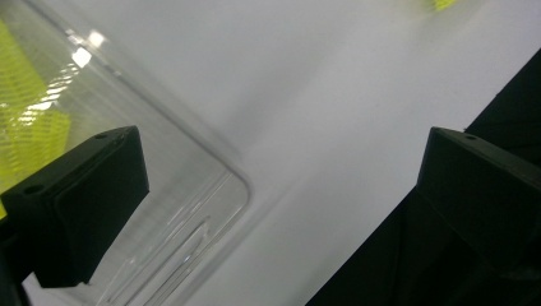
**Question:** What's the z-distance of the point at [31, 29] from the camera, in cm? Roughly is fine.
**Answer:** 16 centimetres

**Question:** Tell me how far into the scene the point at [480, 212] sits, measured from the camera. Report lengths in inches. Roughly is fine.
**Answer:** 3 inches

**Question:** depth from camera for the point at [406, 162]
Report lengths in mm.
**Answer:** 213 millimetres

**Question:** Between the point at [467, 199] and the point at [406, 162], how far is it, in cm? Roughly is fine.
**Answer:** 15 centimetres

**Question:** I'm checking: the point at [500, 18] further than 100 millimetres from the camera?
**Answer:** yep

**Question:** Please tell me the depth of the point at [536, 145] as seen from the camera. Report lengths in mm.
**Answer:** 275 millimetres

